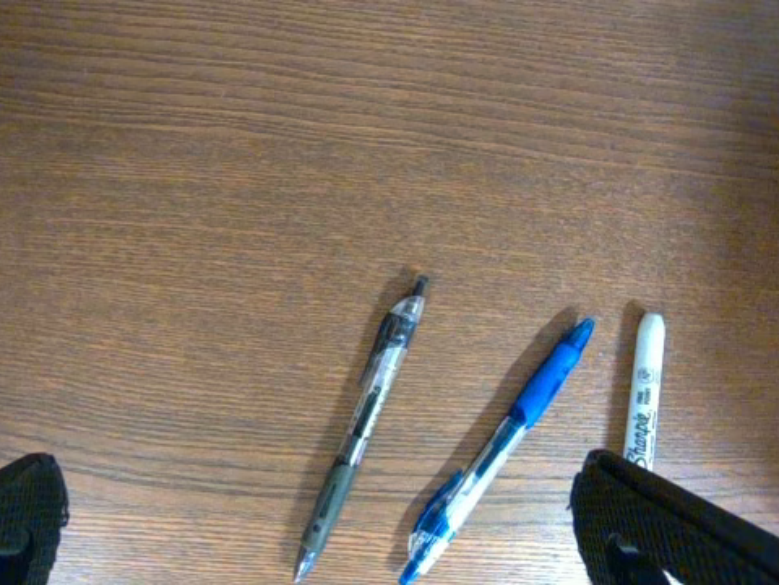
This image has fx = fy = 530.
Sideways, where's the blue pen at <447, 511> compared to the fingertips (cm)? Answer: right by 5.3
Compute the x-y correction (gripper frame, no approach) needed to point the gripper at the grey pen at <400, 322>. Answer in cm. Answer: right by 3.3, then down by 4.2
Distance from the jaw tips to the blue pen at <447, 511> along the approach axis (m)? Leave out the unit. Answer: 0.095
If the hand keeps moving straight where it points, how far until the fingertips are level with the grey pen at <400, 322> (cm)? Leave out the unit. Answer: 13.3
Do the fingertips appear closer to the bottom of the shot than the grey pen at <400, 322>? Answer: yes
